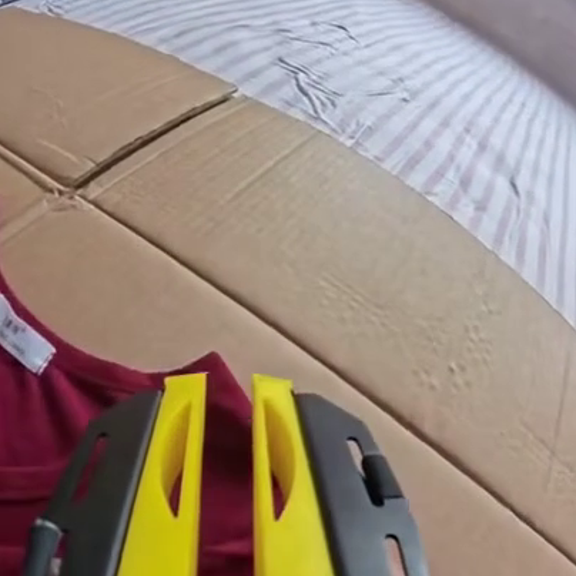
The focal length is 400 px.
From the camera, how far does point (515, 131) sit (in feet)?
3.61

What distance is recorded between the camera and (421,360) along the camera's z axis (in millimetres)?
432

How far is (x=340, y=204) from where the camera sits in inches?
21.28

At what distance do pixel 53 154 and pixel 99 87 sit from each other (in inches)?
7.15

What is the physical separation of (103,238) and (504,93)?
149.8 centimetres

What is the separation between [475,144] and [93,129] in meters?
0.83

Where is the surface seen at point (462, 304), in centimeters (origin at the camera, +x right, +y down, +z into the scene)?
(22.9, 1.4, 51.0)

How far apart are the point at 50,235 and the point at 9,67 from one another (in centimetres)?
44.3

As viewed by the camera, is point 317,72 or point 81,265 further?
point 317,72

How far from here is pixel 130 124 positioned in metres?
0.52

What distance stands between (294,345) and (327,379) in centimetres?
4.6

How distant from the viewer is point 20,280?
33.1 centimetres

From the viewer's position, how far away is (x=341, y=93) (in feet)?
2.73

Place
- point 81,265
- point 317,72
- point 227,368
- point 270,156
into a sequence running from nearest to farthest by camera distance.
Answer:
point 227,368, point 81,265, point 270,156, point 317,72

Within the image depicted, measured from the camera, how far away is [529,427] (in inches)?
17.23

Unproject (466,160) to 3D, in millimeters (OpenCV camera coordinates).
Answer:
(393, -289, 848)

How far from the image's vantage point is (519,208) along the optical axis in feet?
2.64

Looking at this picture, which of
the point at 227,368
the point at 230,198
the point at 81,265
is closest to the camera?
the point at 227,368

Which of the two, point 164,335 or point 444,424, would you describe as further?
point 444,424

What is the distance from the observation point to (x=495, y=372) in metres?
0.46

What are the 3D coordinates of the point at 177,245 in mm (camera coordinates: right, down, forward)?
(-114, -47, 418)

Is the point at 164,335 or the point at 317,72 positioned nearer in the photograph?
the point at 164,335

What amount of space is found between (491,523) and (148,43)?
98.1cm
